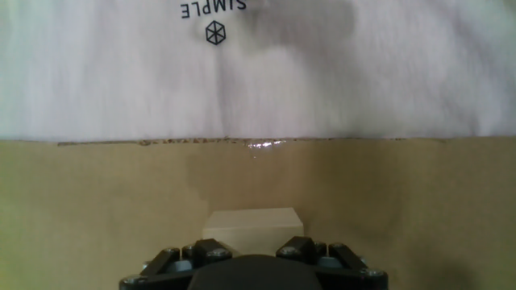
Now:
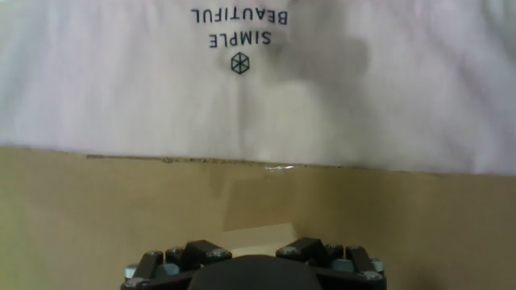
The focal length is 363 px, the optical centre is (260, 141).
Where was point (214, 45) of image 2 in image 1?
[187, 15]
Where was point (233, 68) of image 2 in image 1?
[208, 38]
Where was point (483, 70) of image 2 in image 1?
[481, 23]
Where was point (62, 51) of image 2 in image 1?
[24, 34]
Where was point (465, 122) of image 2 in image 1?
[465, 81]
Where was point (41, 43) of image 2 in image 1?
[2, 26]
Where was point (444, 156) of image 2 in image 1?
[444, 120]
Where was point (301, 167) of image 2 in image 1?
[290, 141]
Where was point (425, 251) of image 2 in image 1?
[429, 224]
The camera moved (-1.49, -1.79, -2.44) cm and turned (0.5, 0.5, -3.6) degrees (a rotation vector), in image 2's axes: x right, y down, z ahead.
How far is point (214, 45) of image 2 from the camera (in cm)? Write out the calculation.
In image 1: (187, 15)
Lens distortion: small
Without the rotation = (187, 15) rotated by (-0.5, -0.5, 3.6) degrees = (192, 14)
Disparity in y = 14 - 45 = -31 px
Pixels from centre = 14 - 141 = -127 px
Depth = (focal length * move down - pixels from centre * move ahead) / disparity = (363 * (-1.79) - (-127) * (-2.44)) / (-31) = (-649.77 - 309.88) / (-31) = -959.65 / (-31) = 31.0 cm
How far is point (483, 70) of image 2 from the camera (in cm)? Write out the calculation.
In image 1: (481, 23)
Lens distortion: small
Without the rotation = (481, 23) rotated by (-0.5, -0.5, 3.6) degrees = (483, 41)
Disparity in y = 41 - 70 = -29 px
Pixels from centre = 41 - 141 = -100 px
Depth = (focal length * move down - pixels from centre * move ahead) / disparity = (363 * (-1.79) - (-100) * (-2.44)) / (-29) = (-649.77 - 244) / (-29) = -893.77 / (-29) = 30.8 cm
